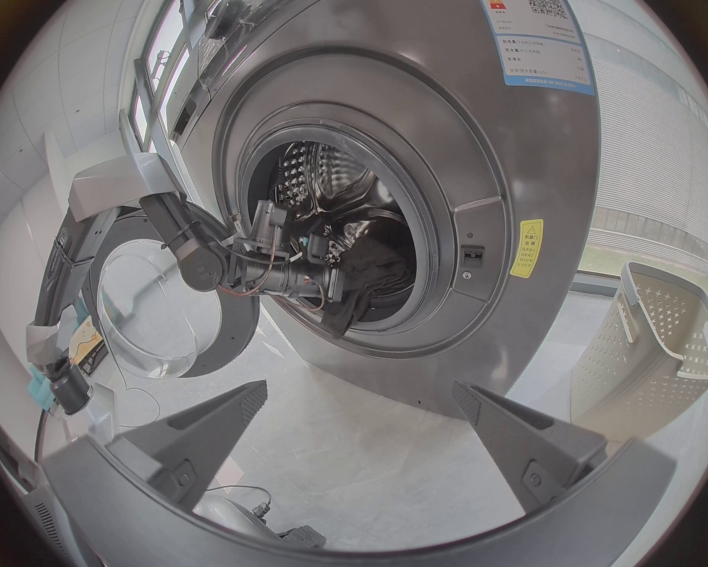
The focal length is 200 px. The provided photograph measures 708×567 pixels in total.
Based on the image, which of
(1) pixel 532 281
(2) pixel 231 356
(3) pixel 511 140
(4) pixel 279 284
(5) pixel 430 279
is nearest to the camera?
(3) pixel 511 140

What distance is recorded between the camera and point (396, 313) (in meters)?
0.27

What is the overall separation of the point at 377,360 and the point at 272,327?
2.205ft

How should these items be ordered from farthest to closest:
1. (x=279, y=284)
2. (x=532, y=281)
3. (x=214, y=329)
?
1. (x=214, y=329)
2. (x=279, y=284)
3. (x=532, y=281)

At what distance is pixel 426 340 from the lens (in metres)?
0.27

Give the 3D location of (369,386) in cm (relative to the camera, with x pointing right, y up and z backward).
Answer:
(4.3, -28.3, -50.9)

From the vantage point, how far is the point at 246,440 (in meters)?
0.47

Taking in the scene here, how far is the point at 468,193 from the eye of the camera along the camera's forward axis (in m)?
0.14

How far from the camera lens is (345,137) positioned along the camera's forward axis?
15.0cm

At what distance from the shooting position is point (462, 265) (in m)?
0.18

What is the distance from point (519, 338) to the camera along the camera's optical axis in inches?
7.12

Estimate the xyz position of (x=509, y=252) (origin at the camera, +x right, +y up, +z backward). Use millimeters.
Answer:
(131, 26, -139)

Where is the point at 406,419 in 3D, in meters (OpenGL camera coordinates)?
(0.137, -0.354, -0.445)

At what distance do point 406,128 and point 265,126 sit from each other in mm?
162

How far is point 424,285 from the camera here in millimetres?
213

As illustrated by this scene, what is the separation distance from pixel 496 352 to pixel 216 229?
0.48 m

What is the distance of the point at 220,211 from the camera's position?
329mm

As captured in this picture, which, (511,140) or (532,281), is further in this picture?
(532,281)

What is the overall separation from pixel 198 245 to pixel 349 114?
20.3cm

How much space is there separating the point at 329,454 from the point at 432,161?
2.040 ft

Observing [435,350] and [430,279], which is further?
[435,350]

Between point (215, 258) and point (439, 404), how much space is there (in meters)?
0.49
